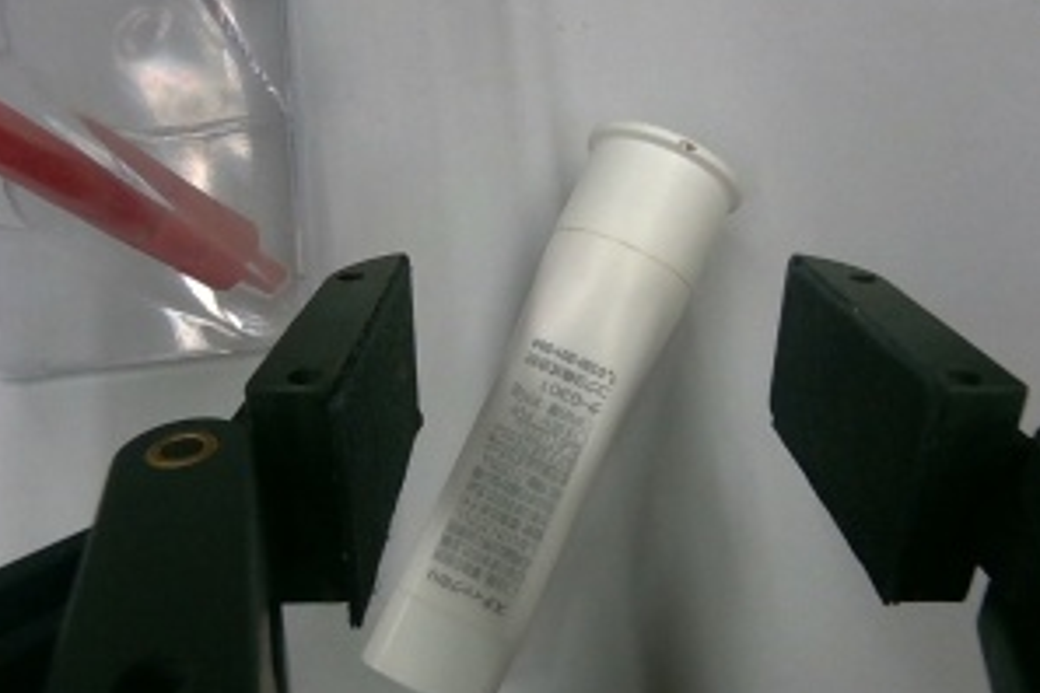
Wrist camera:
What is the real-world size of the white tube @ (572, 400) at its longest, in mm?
89

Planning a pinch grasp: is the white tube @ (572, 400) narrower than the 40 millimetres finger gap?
Yes

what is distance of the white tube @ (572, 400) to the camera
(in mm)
111

